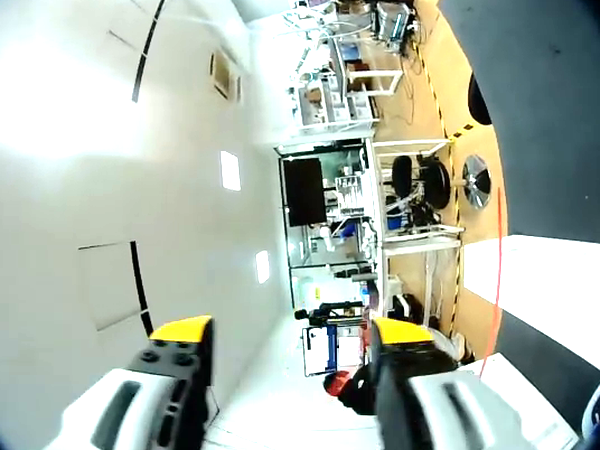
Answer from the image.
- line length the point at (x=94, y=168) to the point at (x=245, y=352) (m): 3.44
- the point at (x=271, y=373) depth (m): 3.28
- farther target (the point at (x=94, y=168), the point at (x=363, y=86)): point at (x=363, y=86)
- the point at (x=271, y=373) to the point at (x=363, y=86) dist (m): 5.29
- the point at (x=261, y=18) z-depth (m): 4.11
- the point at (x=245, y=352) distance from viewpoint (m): 3.45
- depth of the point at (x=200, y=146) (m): 2.75
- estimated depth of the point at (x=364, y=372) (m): 1.35
